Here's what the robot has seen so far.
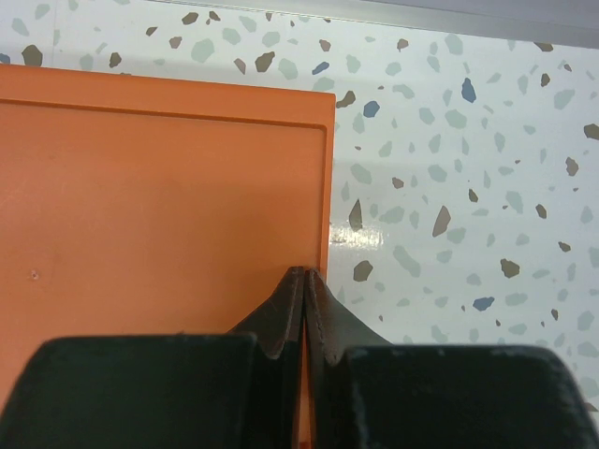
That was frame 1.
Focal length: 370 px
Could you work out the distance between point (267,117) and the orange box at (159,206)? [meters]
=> 0.056 m
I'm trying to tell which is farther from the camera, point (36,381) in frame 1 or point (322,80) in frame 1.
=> point (322,80) in frame 1
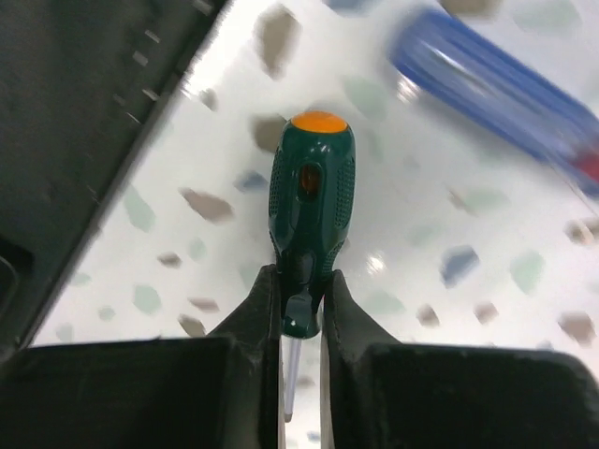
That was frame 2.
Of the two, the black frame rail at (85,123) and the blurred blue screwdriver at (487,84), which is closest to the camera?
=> the blurred blue screwdriver
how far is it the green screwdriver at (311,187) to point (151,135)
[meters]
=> 0.066 m
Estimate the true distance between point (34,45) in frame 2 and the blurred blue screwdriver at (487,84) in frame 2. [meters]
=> 0.141 m
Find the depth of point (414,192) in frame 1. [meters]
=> 0.310 m
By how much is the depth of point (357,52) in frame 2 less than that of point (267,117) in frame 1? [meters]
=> 0.036 m
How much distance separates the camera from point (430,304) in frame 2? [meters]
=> 0.162 m
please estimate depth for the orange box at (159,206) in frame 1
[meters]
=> 0.146 m
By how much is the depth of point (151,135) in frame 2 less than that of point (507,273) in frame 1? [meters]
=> 0.185 m
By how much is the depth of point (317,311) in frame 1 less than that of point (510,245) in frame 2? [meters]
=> 0.048 m
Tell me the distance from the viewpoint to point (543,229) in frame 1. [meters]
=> 0.322 m
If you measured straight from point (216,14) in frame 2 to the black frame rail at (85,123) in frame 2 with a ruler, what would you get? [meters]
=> 0.061 m
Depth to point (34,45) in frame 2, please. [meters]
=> 0.118 m
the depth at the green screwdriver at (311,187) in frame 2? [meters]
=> 0.109 m
